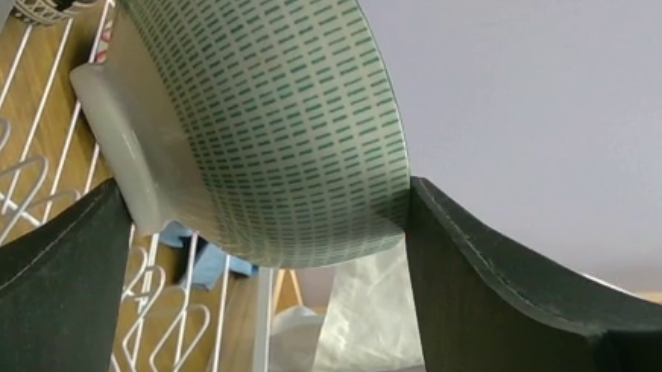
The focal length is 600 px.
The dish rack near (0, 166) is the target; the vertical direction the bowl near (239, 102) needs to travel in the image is down.
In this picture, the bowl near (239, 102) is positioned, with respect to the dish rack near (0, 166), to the right.
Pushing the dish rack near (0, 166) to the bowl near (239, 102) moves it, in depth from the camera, closer
